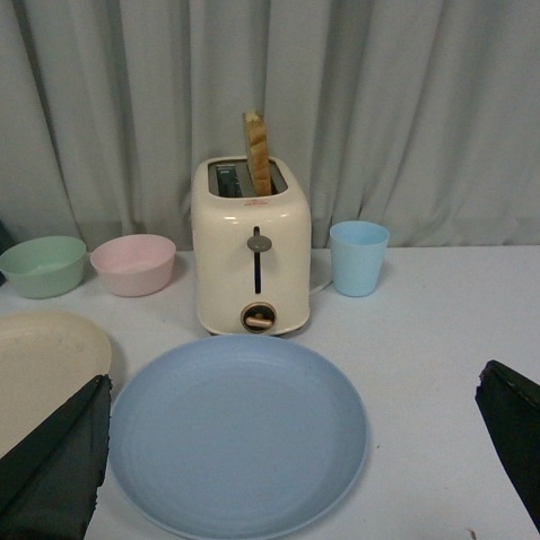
Q: What depth would a depth sensor at the camera report for the small green bowl seen at (25, 262)?
A: 65.8 cm
Q: What does the small green bowl seen at (25, 262) measure across?
A: 10.4 cm
Q: Is the small pink bowl seen at (128, 253) or the blue plate seen at (237, 434) the nearer one?
A: the blue plate
